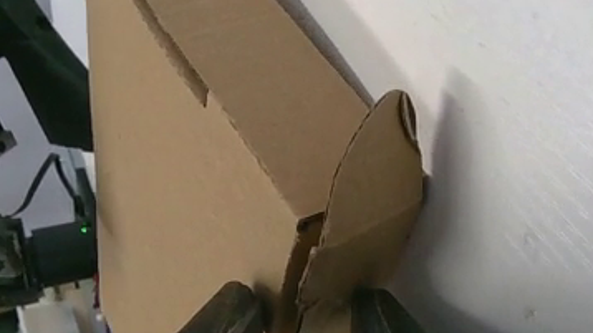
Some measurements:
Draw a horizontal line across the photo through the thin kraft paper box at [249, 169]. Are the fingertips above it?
No.
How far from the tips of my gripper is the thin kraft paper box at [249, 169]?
It's 34 mm.
